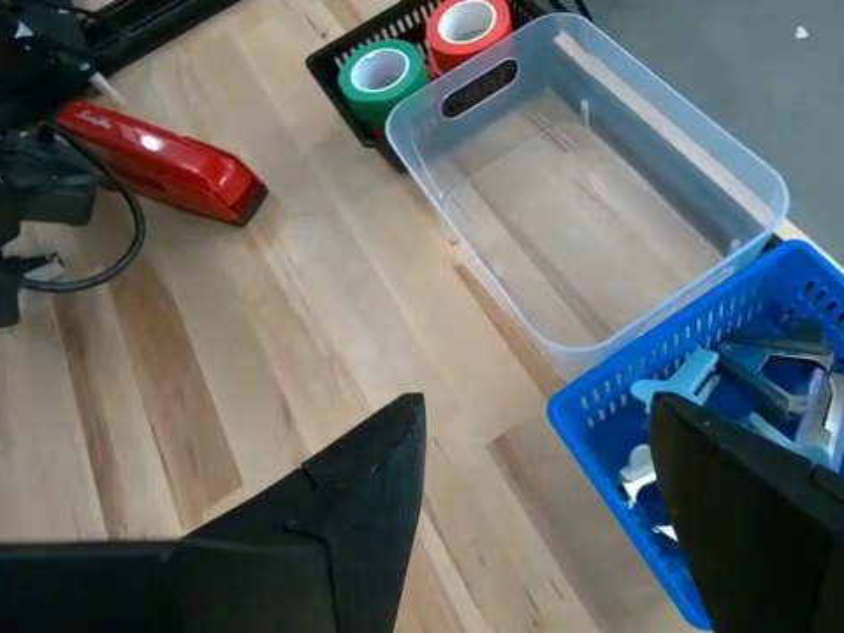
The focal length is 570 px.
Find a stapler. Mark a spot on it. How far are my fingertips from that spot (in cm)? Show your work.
Where the fingertips would meet: at (547, 413), depth: about 10.9 cm
Stapler: at (157, 157), depth: about 40.8 cm
Forward = object depth - fingertip depth = 40.8 - 10.9 = 29.9 cm
Right of the fingertips: about -25.4 cm
Down from the fingertips: about -13.4 cm
Distance = sqrt(forward^2 + right^2 + down^2) = sqrt(29.9^2 + (-25.4)^2 + (-13.4)^2) = 41.5 cm
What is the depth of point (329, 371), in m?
0.362
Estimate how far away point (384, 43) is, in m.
0.406
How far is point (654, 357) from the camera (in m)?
0.288
